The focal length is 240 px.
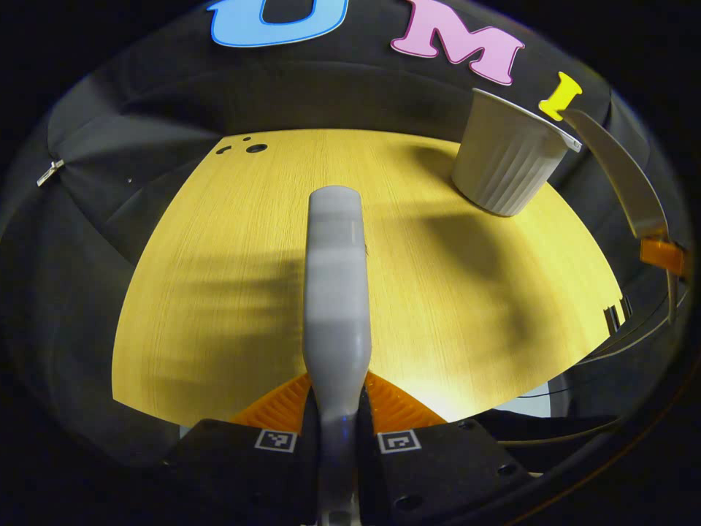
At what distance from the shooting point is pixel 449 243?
33.0 cm

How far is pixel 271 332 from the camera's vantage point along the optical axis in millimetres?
231

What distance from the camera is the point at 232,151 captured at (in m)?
0.465

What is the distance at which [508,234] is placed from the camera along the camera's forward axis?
1.184 feet

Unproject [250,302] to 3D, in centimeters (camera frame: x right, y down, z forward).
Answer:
(-11.5, 5.2, 24.9)

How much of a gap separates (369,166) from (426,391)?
444mm

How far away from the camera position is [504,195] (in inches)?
13.44

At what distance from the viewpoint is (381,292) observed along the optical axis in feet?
0.898

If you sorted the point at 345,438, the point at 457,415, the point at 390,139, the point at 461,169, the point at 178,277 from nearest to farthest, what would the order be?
the point at 345,438 < the point at 457,415 < the point at 178,277 < the point at 461,169 < the point at 390,139

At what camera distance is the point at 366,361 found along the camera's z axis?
0.104m

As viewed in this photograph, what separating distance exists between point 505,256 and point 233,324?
0.411 meters

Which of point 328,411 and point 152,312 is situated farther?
point 152,312

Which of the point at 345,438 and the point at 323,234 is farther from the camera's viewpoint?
the point at 323,234

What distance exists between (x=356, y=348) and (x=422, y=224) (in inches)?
11.50

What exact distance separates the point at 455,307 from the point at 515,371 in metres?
0.136

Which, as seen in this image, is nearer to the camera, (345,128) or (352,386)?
(352,386)

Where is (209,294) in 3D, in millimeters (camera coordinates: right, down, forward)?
(-174, 43, 250)

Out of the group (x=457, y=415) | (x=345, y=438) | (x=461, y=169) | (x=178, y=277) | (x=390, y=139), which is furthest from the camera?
(x=390, y=139)

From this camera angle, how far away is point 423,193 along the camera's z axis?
40.0 centimetres

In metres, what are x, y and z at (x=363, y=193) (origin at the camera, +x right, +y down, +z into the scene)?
(0.023, -0.135, 0.382)

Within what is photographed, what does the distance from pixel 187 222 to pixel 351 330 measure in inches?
14.32

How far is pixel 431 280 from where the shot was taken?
28.8 centimetres

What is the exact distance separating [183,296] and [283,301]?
0.139 metres
